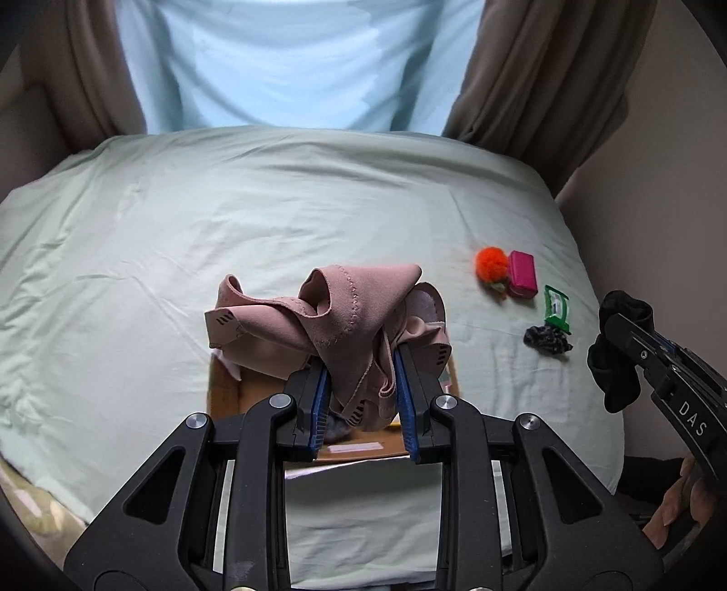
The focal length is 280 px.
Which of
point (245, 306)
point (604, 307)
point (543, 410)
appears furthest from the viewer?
point (543, 410)

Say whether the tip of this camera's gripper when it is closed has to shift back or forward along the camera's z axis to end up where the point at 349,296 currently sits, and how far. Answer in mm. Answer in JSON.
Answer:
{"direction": "back", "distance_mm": 34}

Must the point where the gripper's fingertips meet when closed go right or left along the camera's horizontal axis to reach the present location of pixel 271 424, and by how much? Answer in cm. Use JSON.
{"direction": "left", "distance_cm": 2.5}

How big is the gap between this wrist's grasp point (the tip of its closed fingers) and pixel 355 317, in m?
0.042

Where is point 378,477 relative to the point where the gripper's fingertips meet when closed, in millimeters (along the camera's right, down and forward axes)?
(21, 248, 204)

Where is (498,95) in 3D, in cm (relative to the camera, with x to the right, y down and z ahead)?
(37.0, -51.3, 57.9)

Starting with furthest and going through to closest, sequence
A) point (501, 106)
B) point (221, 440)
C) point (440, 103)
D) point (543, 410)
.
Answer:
point (440, 103) > point (501, 106) > point (543, 410) > point (221, 440)

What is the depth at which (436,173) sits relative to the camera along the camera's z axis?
2.193 feet

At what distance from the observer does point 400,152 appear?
2.140 ft

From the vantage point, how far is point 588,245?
0.719 m

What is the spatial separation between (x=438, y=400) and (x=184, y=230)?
1.923 feet

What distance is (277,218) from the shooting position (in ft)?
1.769

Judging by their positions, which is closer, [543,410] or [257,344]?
[257,344]

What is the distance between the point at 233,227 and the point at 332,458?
0.452 m

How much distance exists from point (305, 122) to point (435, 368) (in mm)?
994

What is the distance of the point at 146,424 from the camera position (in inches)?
11.85

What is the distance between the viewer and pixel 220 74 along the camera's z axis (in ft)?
2.144

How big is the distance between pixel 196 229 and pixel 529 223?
2.668ft

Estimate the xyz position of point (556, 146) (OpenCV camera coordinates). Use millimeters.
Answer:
(675, -476, 727)

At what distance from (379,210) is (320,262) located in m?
0.185

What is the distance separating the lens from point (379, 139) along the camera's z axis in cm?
65.9

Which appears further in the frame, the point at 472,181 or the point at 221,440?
the point at 472,181

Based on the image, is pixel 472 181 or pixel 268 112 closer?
pixel 472 181

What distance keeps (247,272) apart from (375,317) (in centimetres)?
42.7

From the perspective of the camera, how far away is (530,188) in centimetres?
71.7

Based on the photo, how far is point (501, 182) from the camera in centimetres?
69.9

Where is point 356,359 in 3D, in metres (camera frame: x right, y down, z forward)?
(-0.003, 0.028, 0.099)
